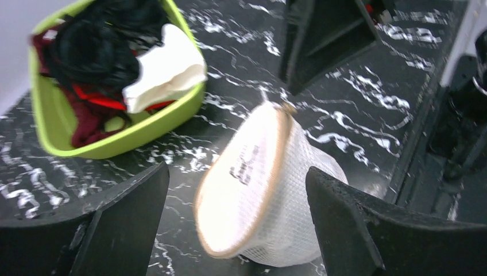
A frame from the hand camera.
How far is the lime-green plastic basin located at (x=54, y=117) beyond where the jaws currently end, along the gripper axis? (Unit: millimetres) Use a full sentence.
For the fingertips to be even with the lime-green plastic basin located at (x=54, y=117), the arm must advance 211 millimetres.
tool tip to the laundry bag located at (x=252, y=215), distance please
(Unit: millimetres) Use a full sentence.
Right now, the laundry bag located at (x=252, y=215) is 66 millimetres from the gripper tips.
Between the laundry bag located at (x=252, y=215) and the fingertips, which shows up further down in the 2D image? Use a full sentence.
In the 2D image, the laundry bag located at (x=252, y=215) appears further down.
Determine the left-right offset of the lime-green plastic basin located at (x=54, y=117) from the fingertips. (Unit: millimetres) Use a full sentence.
The horizontal offset in the image from the tool tip to the lime-green plastic basin located at (x=54, y=117) is 310 millimetres to the left.
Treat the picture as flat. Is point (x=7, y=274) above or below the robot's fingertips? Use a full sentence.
In the picture, point (x=7, y=274) is below the robot's fingertips.
